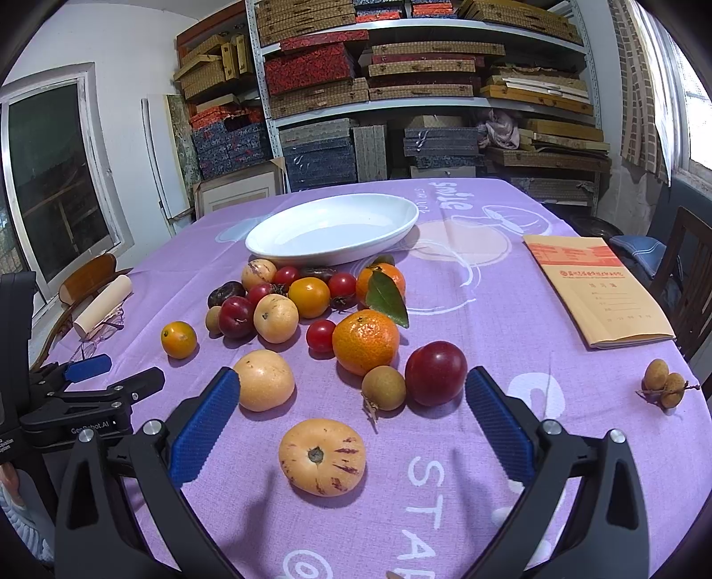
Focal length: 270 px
### quick check: the surface at (346, 176) or the striped pale fruit at (321, 457) closer to cam? Return JSON.
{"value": "striped pale fruit at (321, 457)"}

### Kindly provide the distance between the striped pale fruit at (321, 457) and the surface at (192, 377). Measure in mm. Return JSON.
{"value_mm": 160}

### How far is the white dish at (332, 232) from me, looking through this camera (mm)? Return JSON.
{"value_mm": 426}

### What depth does the camera see the surface at (269, 275) at (mm)? Return JSON.
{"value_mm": 292}

### Can you tell how far the surface at (458, 353) is from the camera (mm)? Return JSON.
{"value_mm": 155}

### How much distance lies between the white dish at (332, 232) and the surface at (269, 275), point to point (mm)? Return JSON.
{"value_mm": 166}

### Find the depth of the surface at (270, 168). Measure in mm. Return JSON.
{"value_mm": 1339}

### Does the camera see the surface at (424, 478) at a greater distance than the surface at (469, 199)? Return JSON.
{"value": false}

